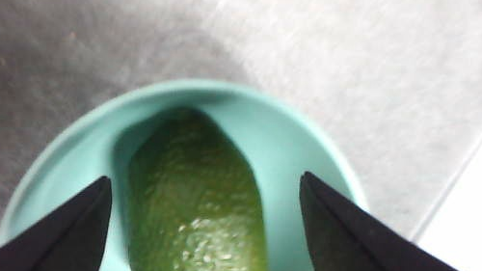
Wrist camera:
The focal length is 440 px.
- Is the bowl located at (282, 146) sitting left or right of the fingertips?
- right
